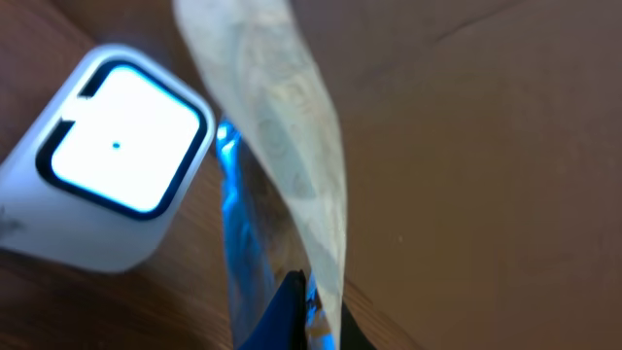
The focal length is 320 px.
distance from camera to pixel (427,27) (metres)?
Maybe 0.22 metres.
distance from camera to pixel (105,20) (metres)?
Maybe 0.27 metres.
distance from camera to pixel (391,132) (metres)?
Maybe 0.29 metres.
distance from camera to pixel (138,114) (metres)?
Maybe 0.20 metres.
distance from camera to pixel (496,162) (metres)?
Maybe 0.28 metres.
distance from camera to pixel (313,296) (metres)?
Maybe 0.08 metres.
